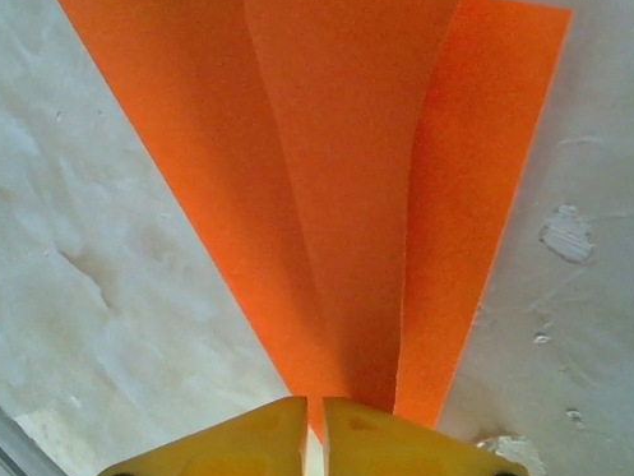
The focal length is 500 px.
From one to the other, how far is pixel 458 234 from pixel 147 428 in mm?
107

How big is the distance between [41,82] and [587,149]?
0.415 ft

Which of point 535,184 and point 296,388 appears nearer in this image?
point 535,184

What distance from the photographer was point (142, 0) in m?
0.10

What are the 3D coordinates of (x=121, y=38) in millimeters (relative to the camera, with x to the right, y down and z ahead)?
(-42, -42, 106)

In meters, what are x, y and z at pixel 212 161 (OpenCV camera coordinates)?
(-0.021, -0.015, 0.100)

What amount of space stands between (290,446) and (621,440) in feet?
0.16

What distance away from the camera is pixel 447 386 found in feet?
0.28

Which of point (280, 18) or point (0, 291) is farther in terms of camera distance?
point (0, 291)

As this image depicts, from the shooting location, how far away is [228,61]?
0.302 ft

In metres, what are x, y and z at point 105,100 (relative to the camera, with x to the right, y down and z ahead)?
(-0.050, -0.032, 0.116)

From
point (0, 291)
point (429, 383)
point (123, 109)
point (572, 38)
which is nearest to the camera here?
point (572, 38)

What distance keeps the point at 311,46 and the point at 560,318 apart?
5.7 cm

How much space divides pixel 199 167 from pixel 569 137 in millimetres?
68

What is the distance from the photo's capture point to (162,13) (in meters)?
0.10

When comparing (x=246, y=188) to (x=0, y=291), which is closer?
(x=246, y=188)

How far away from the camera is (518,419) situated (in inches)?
3.24

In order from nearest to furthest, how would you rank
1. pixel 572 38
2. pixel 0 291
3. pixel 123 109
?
pixel 572 38, pixel 123 109, pixel 0 291

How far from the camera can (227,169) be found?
98 millimetres

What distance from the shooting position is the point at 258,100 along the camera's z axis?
9.0 centimetres

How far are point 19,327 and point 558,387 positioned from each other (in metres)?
0.16

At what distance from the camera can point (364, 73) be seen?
0.08 metres

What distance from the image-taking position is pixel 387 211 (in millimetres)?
81
